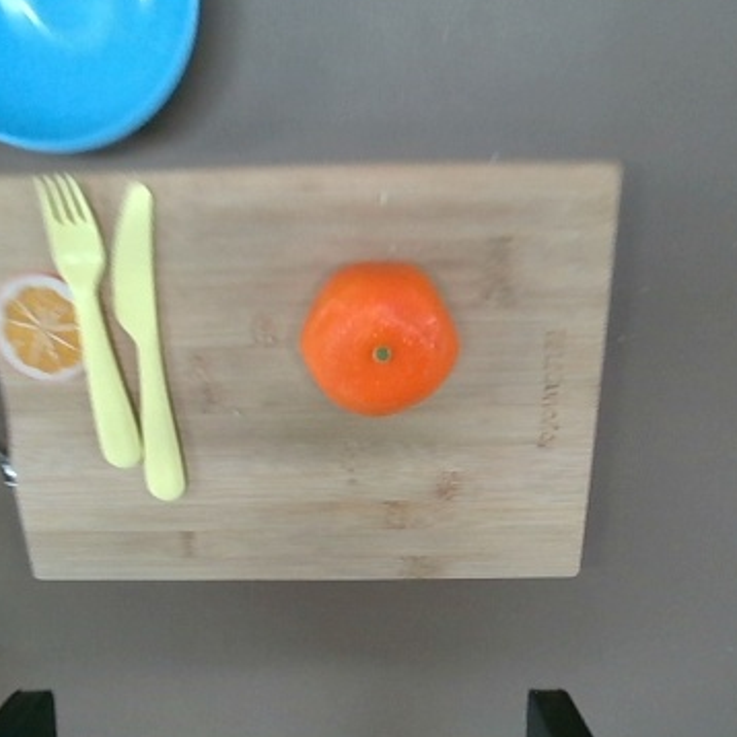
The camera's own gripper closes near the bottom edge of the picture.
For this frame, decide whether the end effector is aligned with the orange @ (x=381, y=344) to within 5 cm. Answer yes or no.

No.

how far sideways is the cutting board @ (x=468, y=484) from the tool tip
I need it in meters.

Just about 0.080 m to the right.

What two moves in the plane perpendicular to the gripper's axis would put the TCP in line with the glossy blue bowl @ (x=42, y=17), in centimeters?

Go 12.8 cm to the left and 22.2 cm up.

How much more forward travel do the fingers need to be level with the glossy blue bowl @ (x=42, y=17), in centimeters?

21.8 cm.

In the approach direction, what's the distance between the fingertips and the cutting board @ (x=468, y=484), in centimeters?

I'd say 29.0 cm.

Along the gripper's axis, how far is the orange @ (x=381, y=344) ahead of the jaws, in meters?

About 0.204 m along the axis.

